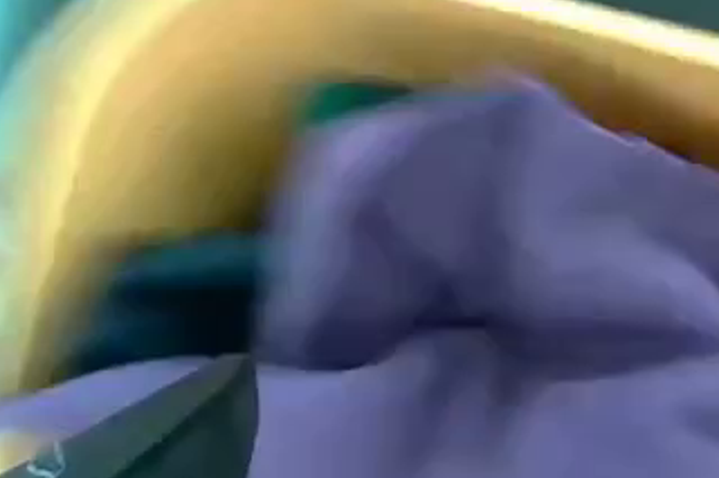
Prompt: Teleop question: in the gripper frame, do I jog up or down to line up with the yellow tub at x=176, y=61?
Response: up

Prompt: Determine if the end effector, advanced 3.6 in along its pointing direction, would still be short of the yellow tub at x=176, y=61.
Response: no

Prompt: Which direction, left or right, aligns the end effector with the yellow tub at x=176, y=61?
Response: left

